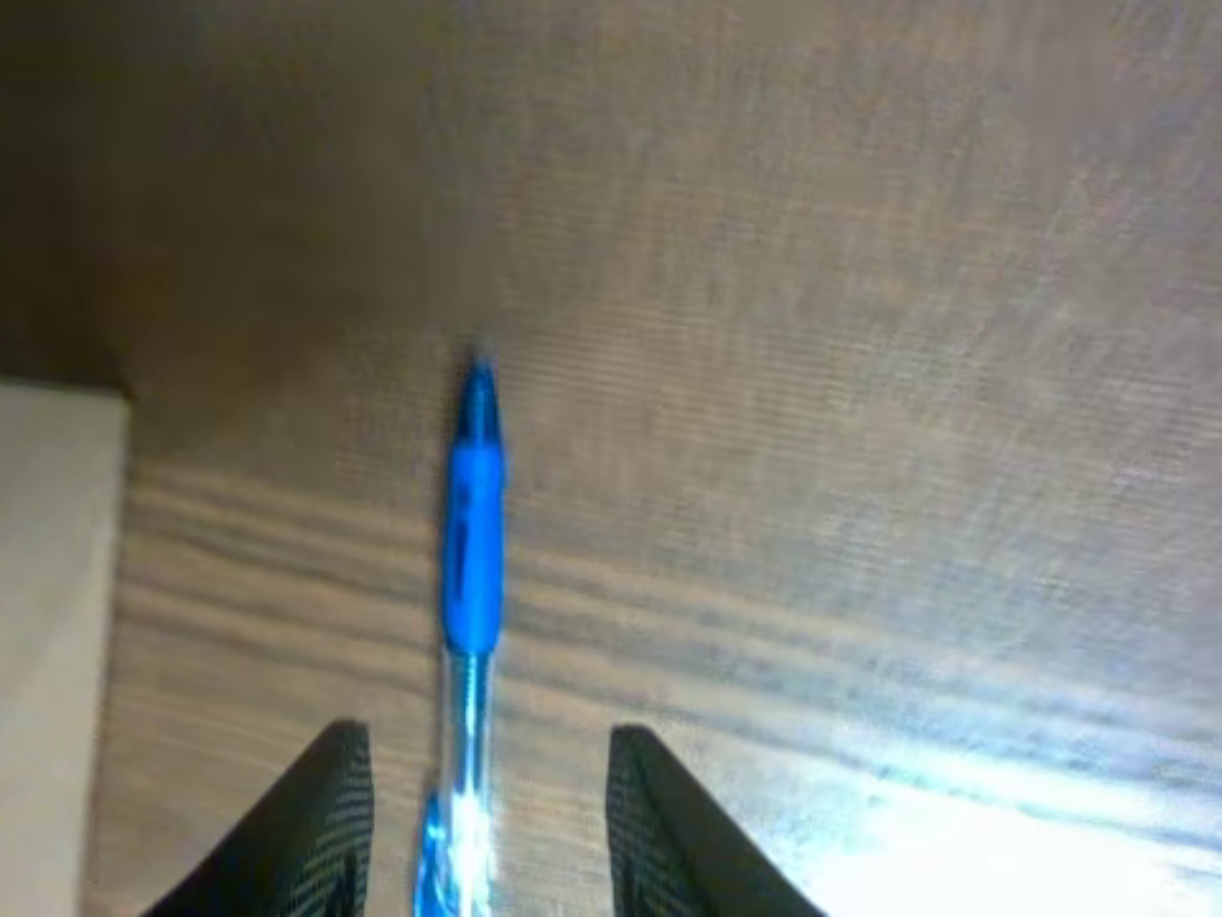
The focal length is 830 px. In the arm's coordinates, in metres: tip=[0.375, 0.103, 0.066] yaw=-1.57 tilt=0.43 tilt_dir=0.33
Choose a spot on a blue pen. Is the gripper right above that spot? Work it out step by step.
Blue pen: at (477, 538)
Where the gripper would land: (546, 620)
Error right in the picture ≈ -0.013 m
Error up in the picture ≈ 0.017 m
Picture right, in the arm's axes = (cos(yaw), sin(yaw)) = (cos(-1.57), sin(-1.57)) = (0.001, -1.000)
Picture up, in the arm's axes = (-sin(yaw), cos(yaw)) = (1.000, 0.001)
Move = error right · picture right + error up · picture up = -0.013 · (0.001, -1.000) + 0.017 · (1.000, 0.001) = (0.017, 0.013) m
New position = tip + move = (0.375, 0.103) + (0.017, 0.013) = (0.392, 0.116) m
Length of the move = √(0.017² + 0.013²) = 0.021 m
Lined up (within 0.02 m)? 0.021 ≥ 0.02, so no
